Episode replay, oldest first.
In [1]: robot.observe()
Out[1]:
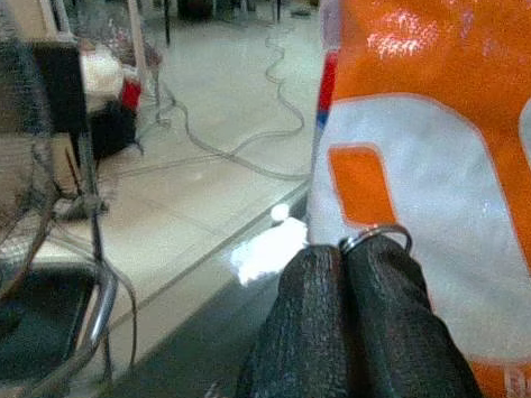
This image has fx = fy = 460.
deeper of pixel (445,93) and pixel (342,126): Pixel (342,126)
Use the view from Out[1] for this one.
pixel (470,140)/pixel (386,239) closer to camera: Pixel (386,239)
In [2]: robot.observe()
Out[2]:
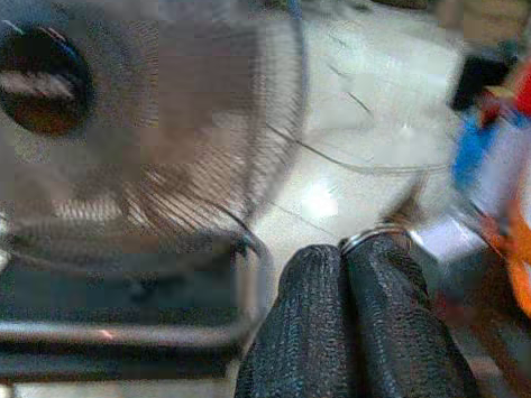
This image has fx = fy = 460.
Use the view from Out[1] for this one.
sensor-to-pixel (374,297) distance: 7.0 cm
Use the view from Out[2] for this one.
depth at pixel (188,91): 40.2 cm
